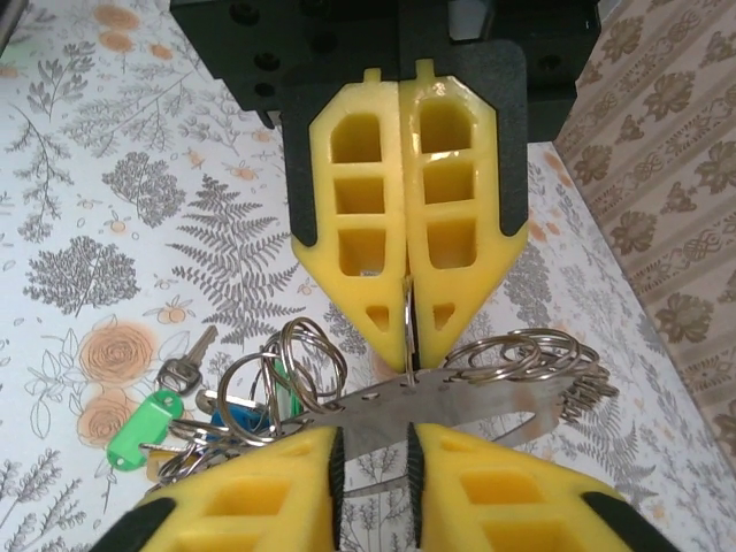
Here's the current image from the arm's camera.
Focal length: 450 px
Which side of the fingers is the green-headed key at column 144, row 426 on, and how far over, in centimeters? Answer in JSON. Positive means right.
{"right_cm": -13}
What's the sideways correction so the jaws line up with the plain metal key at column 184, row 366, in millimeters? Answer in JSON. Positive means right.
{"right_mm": -119}
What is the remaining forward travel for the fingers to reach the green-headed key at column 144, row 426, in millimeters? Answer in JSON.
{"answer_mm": 126}
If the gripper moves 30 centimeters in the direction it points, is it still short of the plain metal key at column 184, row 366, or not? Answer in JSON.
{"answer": false}
